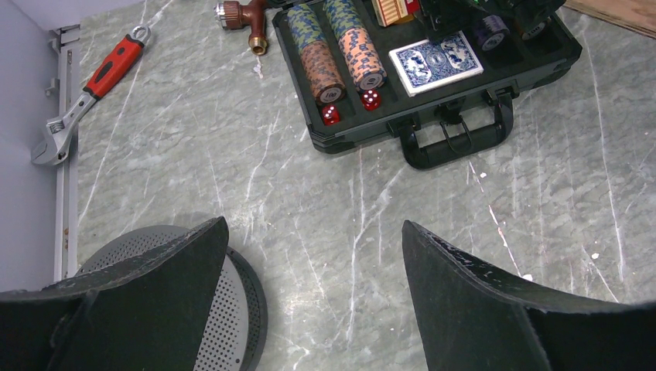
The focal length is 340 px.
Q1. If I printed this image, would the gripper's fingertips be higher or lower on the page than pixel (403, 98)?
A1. Lower.

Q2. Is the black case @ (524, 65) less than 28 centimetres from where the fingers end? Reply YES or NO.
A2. NO

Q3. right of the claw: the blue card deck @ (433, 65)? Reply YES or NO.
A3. YES

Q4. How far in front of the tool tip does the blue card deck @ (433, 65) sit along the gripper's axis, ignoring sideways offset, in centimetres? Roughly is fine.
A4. About 28 centimetres.

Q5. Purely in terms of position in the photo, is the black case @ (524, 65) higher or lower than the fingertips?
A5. Higher.

